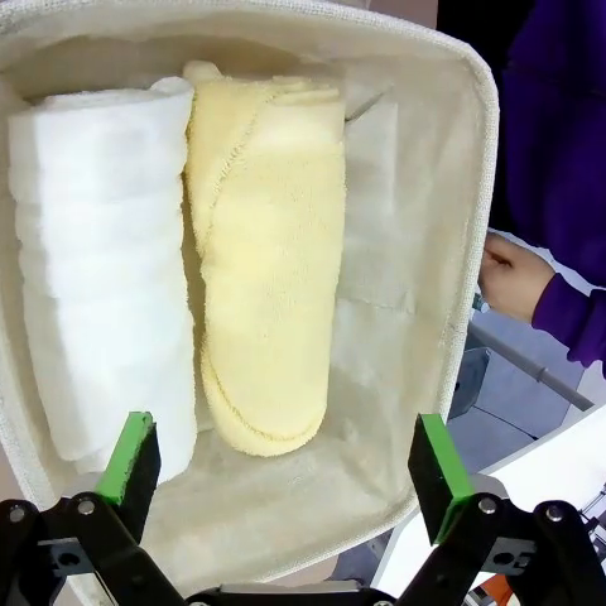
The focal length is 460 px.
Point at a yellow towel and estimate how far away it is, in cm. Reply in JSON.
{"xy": [265, 167], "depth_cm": 19.1}
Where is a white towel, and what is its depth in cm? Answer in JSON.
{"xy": [97, 158], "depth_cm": 15.4}
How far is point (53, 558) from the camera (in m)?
0.08
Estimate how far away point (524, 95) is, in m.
0.39
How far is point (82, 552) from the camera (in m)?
0.09
